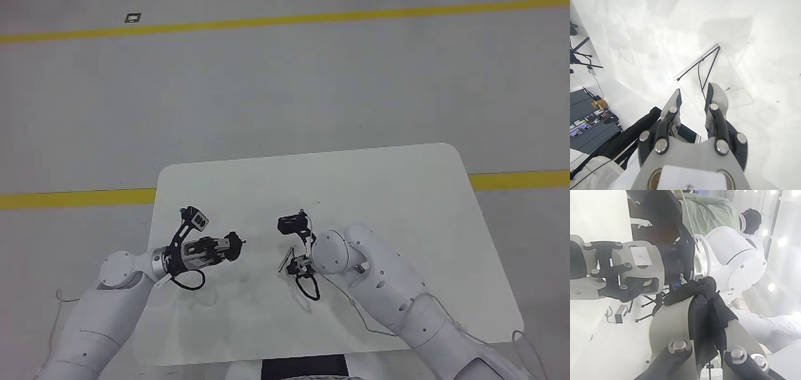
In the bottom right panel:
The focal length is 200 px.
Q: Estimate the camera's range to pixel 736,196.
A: 6.71 m.
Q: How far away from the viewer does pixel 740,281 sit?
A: 0.31 m.
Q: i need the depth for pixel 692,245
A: 0.25 m.
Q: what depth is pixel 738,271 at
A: 0.29 m.
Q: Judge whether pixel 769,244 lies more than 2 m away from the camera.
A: Yes.
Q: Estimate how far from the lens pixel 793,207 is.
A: 5.09 m.
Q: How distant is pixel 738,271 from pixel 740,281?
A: 0.02 m.
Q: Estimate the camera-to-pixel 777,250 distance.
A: 5.44 m.
